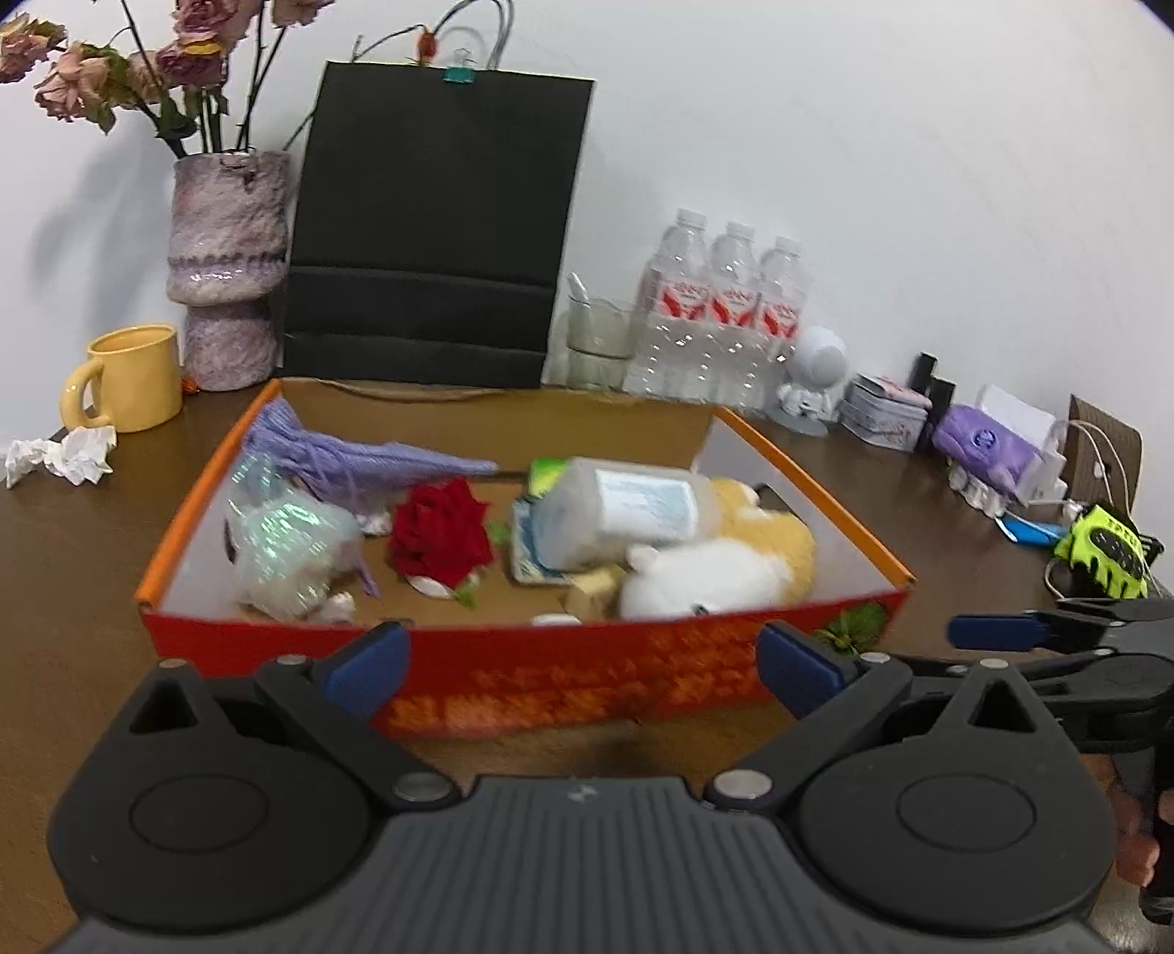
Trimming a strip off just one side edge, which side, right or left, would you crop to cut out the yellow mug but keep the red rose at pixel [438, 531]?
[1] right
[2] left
2

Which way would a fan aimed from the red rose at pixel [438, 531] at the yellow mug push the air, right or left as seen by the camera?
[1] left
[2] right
1

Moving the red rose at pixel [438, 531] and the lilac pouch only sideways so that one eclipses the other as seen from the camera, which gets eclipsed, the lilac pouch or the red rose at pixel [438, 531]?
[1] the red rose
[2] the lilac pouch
2

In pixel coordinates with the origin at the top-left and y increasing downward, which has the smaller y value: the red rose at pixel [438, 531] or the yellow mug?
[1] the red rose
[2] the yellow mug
2

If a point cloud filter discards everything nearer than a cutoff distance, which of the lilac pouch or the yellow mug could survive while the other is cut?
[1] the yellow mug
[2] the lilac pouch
2

